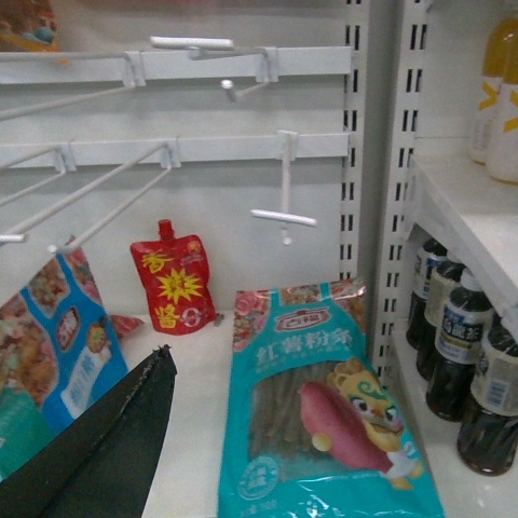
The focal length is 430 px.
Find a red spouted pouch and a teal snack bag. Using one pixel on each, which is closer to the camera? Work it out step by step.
Red spouted pouch: pixel (173, 267), depth ≈ 59.5 cm
Teal snack bag: pixel (321, 445), depth ≈ 41.4 cm
Compare the depths: 41.4 < 59.5
Answer: teal snack bag
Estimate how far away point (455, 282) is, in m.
0.528
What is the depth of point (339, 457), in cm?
40.3
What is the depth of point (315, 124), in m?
0.559
